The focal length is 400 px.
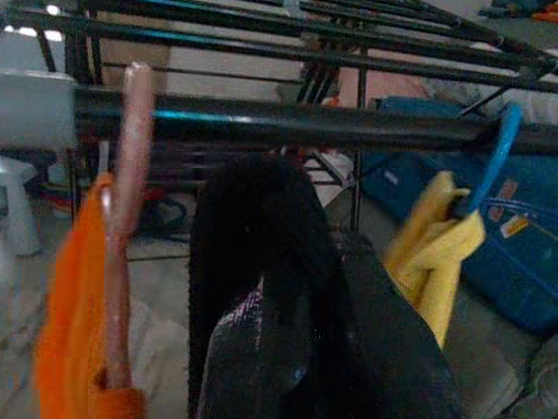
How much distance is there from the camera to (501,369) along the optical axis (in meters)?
0.61

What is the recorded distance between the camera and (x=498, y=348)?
620mm

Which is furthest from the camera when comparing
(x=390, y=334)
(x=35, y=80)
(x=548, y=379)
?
(x=548, y=379)

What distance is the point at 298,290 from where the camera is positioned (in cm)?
6.6

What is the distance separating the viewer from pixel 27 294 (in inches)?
39.90

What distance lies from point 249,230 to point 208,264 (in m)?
0.01

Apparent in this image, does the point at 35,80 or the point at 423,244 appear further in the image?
the point at 423,244

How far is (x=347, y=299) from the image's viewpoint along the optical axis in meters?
0.07

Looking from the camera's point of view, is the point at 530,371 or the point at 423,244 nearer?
the point at 423,244

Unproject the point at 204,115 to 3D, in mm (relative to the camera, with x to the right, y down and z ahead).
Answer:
(-26, -32, 138)

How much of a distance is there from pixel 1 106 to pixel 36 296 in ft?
3.57

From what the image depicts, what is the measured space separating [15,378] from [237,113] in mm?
955

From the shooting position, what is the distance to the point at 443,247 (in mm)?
217

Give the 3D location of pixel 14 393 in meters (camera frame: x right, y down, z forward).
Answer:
(-0.539, 0.375, 0.803)

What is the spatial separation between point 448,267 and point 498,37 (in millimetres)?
428

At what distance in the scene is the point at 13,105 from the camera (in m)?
0.11

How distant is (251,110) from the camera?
0.15 meters
